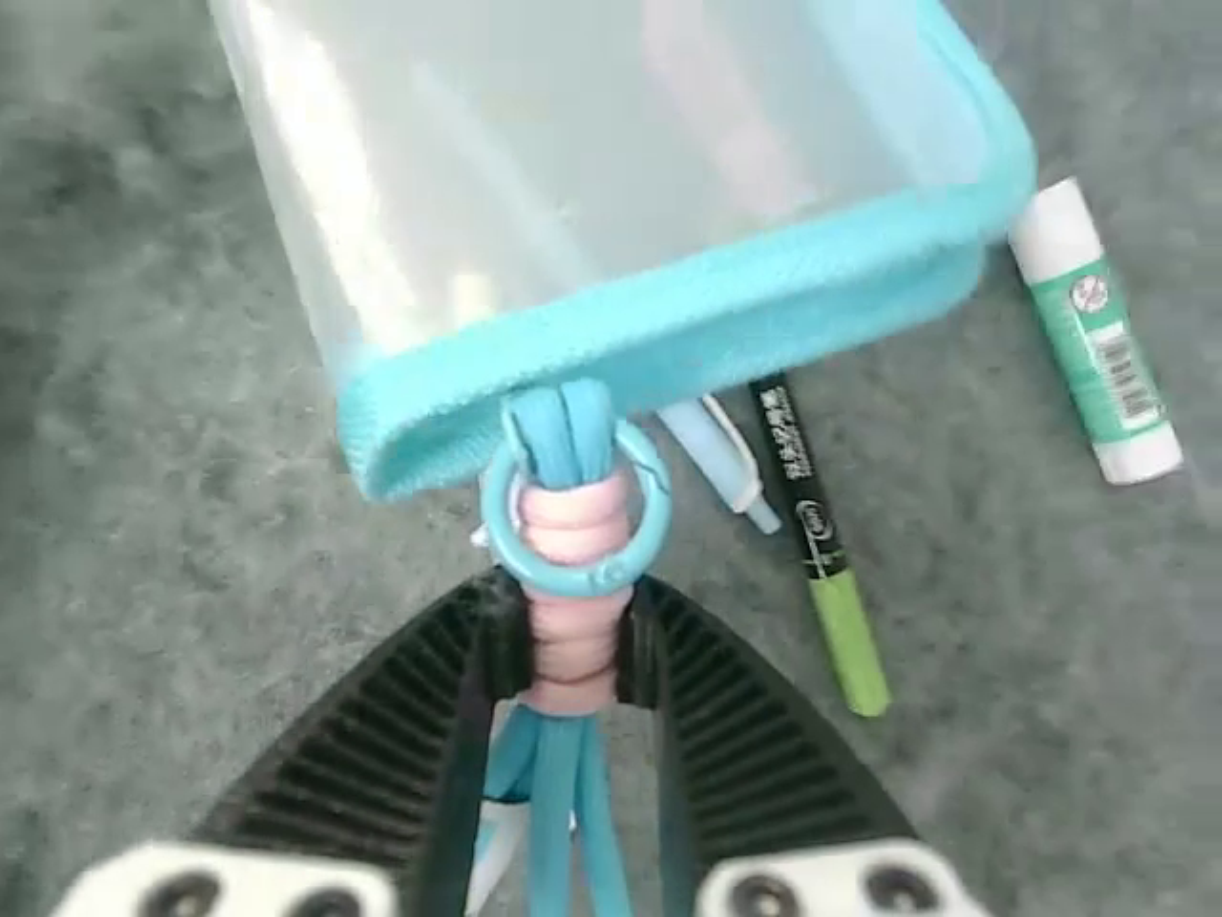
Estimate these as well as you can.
Q: From end to end, how long is the green label in centimetres? Tell me briefly.
A: 4.7cm.
Q: What depth would a depth sensor at the camera report for the green cap in centimetres? Tell me briefly.
A: Maybe 23.0cm.
Q: How far is the white-and-blue pen from me, looking through this camera in centimetres? Tell me briefly.
A: Depth: 22.3cm.
